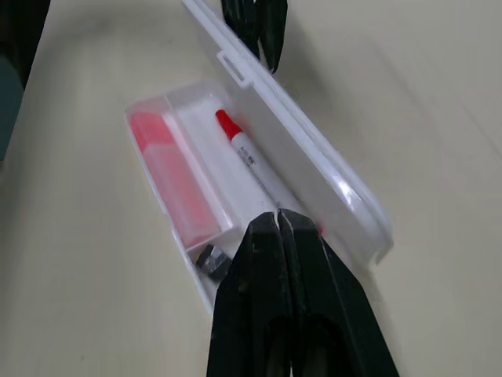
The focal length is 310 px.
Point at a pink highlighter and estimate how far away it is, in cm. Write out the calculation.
Location: (194, 220)
Opposite edges: (154, 184), (189, 167)
Size in the image = √((189 − 154)² + (184 − 167)²) = 39 px
Actual size ≈ 2.8 cm
Depth = focal length × actual size / size in the image = 310 × 2.8 / 39 = 22.3 cm
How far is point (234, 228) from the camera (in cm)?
20.5
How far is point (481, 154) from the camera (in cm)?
24.1
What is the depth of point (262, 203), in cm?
21.6
